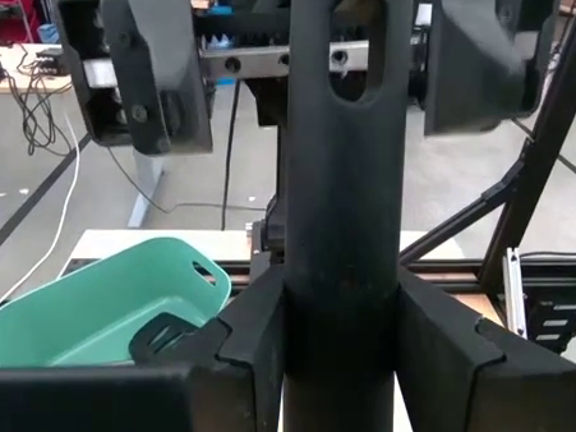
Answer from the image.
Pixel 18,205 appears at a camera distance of 245.7 centimeters.
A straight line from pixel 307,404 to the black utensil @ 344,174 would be 5.0 centimeters long.
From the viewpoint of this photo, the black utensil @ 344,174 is 8.0 centimeters away.
